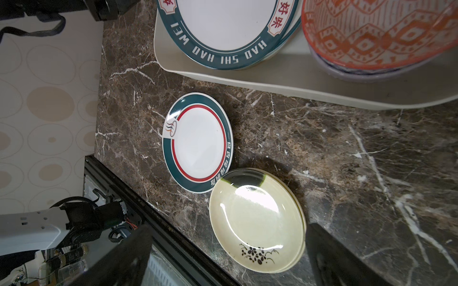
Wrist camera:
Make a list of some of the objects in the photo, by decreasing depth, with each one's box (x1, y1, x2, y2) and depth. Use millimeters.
- green rimmed white plate: [162, 92, 233, 193]; 327 mm
- cream plate: [209, 169, 305, 273]; 264 mm
- green rimmed white plate: [157, 0, 298, 70]; 228 mm
- green rimmed white plate: [262, 0, 304, 61]; 196 mm

